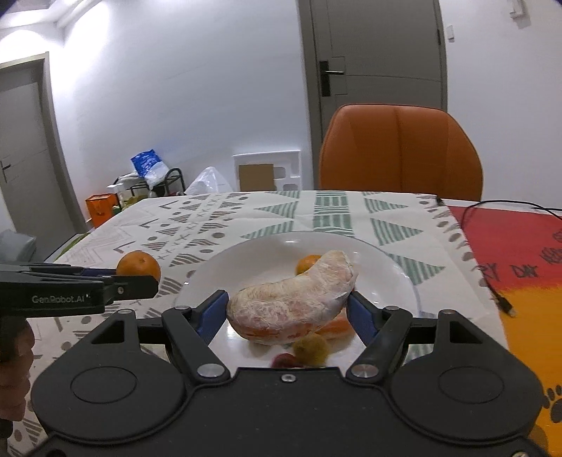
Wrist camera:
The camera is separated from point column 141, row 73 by 1.52 metres.
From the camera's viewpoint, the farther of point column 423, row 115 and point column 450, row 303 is point column 423, row 115.
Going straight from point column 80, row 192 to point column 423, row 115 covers 2.97 metres.
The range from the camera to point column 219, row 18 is 1.26 metres.
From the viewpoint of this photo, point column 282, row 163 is 1.68 metres away.
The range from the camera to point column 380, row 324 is 0.09 metres.
